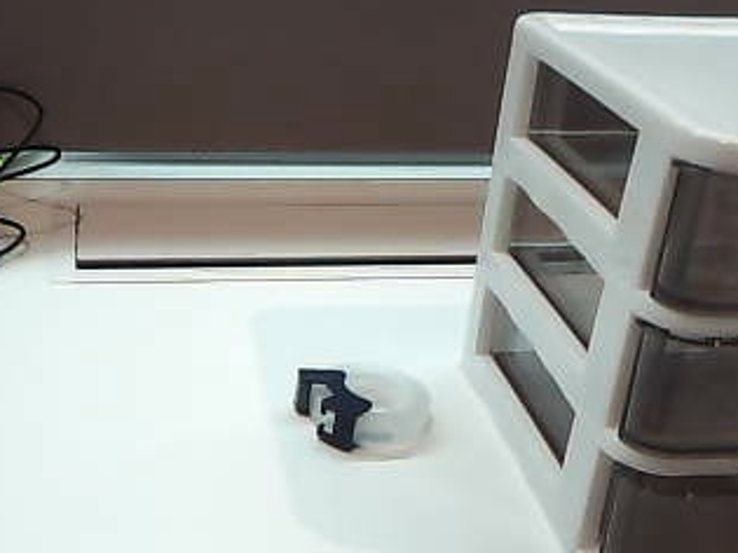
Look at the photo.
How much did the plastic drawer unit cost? Can't tell from the photo.
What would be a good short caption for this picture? Tape roll beside a drawer unit
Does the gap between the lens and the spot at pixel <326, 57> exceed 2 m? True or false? false
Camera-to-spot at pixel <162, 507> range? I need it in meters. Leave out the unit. 0.374
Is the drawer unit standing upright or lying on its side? It is standing upright on the white surface.
